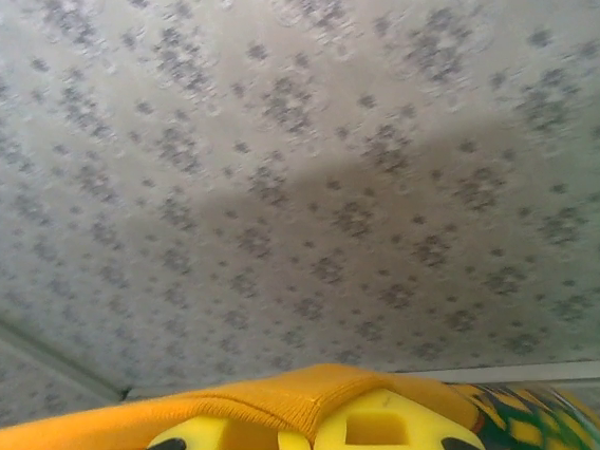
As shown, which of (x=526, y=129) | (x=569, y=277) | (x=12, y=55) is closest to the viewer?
(x=526, y=129)

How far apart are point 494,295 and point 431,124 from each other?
0.226 meters

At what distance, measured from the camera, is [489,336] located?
19.37 inches

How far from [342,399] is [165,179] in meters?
0.366

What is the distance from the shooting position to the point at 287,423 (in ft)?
0.224

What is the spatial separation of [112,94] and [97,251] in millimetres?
243

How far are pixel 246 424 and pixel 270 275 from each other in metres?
0.416

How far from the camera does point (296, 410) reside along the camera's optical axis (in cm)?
7.1

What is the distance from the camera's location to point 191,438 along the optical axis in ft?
0.208

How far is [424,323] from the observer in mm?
498

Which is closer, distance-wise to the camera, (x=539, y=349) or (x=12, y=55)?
(x=12, y=55)

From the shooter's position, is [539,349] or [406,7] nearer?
[406,7]

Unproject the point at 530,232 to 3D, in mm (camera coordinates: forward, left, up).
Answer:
(367, -209, -7)

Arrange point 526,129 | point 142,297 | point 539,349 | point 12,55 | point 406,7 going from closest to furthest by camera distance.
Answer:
1. point 406,7
2. point 526,129
3. point 12,55
4. point 539,349
5. point 142,297

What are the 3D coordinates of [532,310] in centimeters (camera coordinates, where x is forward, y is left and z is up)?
(44.3, -25.6, -9.4)

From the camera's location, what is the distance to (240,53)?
301 mm

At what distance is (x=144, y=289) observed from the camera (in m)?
0.563

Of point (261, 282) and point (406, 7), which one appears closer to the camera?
point (406, 7)

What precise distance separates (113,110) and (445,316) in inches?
16.08

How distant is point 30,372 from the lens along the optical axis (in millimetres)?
736

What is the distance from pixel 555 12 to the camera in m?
0.244

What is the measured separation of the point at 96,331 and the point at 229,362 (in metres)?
0.230

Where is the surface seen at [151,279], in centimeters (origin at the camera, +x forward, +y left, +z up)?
(53.9, 19.3, -7.1)
